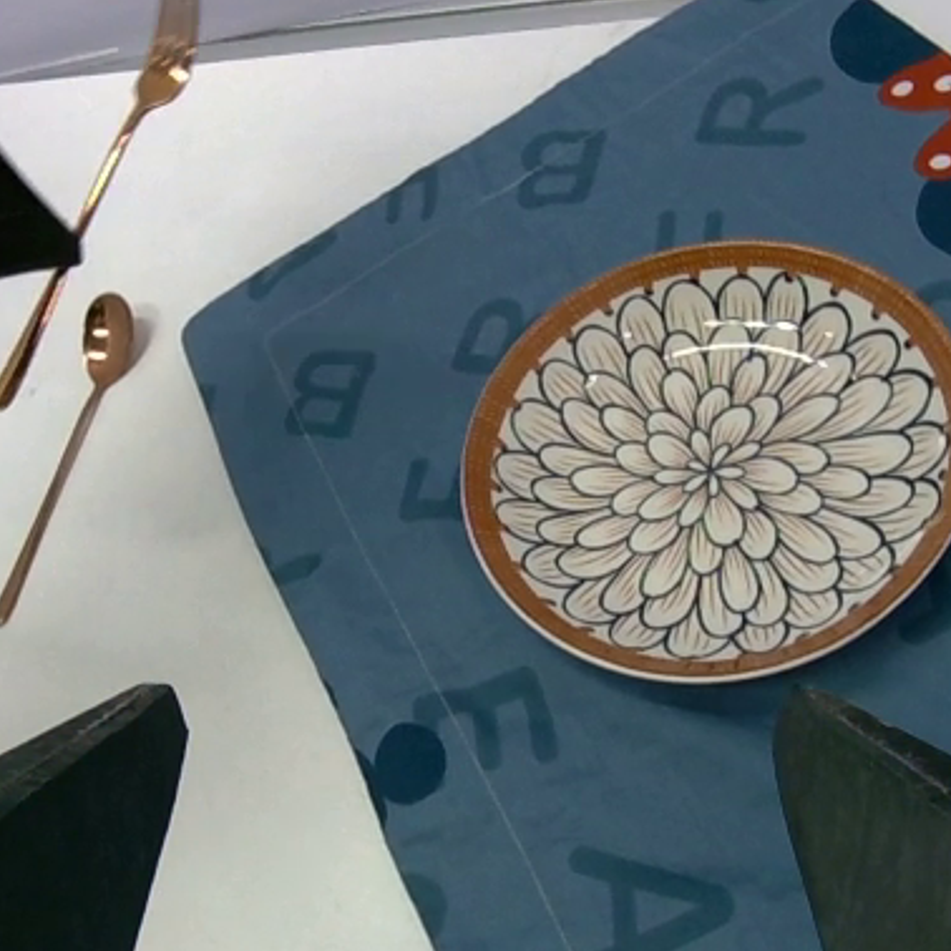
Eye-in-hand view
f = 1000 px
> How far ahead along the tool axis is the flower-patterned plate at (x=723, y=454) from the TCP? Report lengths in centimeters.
23.3 centimeters
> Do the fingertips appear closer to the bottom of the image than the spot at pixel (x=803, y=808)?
no
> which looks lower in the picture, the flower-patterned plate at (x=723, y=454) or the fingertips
the fingertips
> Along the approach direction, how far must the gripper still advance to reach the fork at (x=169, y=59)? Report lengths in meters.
0.373 meters
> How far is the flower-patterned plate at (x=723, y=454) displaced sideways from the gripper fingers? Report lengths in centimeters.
10.6 centimeters right
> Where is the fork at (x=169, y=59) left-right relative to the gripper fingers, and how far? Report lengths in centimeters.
13.7 centimeters left
